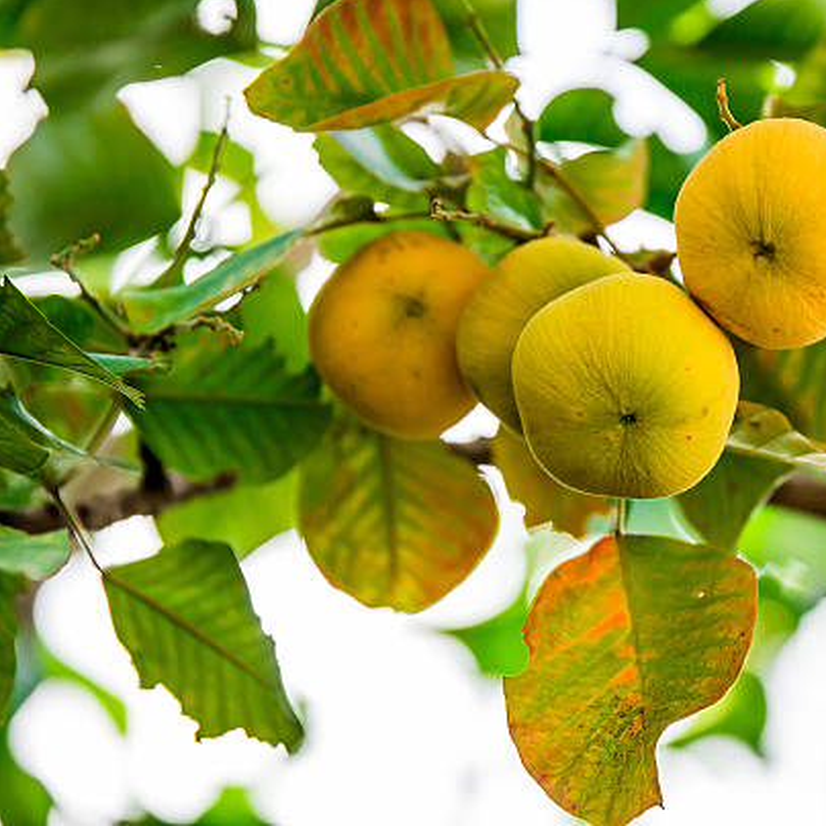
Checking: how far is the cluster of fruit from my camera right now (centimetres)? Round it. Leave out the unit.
70
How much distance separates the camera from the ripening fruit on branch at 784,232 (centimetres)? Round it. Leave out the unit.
70
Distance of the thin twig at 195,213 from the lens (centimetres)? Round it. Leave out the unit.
80
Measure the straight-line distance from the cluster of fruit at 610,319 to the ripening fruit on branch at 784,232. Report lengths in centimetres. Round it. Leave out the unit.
6
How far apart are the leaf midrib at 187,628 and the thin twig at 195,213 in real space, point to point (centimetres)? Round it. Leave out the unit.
16
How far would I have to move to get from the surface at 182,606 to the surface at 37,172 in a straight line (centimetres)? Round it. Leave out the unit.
22
